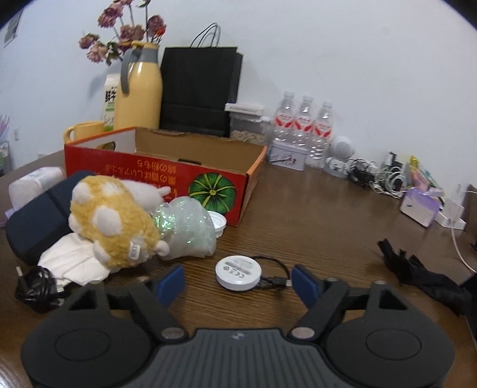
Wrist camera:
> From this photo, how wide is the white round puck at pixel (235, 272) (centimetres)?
3.9 centimetres
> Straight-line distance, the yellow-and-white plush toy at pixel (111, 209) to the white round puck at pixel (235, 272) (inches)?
4.5 inches
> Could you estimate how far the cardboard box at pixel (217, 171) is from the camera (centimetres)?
24.8 centimetres
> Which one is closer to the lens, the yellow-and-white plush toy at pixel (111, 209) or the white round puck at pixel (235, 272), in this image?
The yellow-and-white plush toy
